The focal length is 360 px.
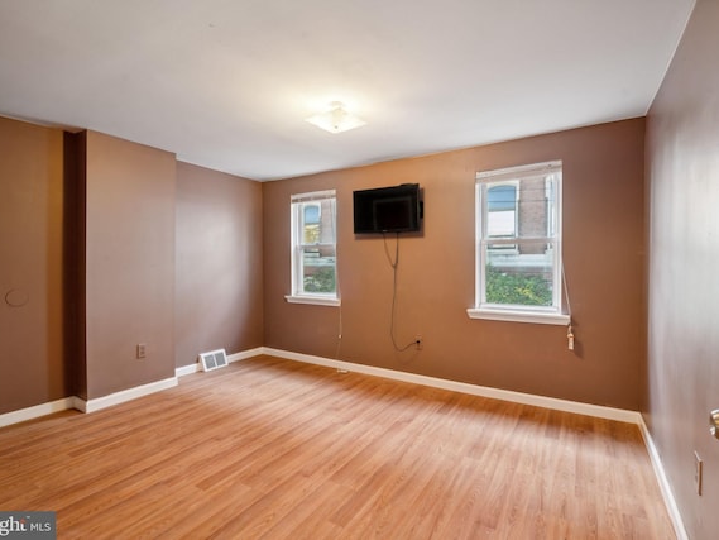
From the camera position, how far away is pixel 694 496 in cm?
148

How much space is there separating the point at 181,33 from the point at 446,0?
1.28 m

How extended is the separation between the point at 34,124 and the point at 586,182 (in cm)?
445

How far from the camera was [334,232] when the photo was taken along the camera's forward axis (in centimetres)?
436

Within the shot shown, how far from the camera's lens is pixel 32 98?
2539mm

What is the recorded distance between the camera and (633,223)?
8.74 feet

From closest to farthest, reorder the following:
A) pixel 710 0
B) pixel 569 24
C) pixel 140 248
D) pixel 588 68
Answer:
pixel 710 0 → pixel 569 24 → pixel 588 68 → pixel 140 248

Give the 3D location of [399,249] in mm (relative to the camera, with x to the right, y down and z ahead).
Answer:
(434, -214, 3832)

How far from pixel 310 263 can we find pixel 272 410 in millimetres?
2013

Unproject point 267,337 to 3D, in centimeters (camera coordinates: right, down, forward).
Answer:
(-124, 91, 496)

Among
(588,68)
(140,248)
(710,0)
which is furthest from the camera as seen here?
(140,248)

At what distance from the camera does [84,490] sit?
208 centimetres

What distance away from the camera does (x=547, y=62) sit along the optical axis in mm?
1979

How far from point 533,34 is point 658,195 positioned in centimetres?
125

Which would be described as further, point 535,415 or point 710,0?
point 535,415

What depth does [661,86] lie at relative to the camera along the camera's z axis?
2.11m

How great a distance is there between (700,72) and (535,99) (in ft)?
3.40

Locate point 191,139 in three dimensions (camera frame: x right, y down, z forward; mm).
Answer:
(-1500, -1166, 3310)

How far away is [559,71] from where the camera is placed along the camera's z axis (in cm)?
207

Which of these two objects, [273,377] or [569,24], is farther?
[273,377]

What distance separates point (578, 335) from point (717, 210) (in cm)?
186

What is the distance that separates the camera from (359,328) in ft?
13.5
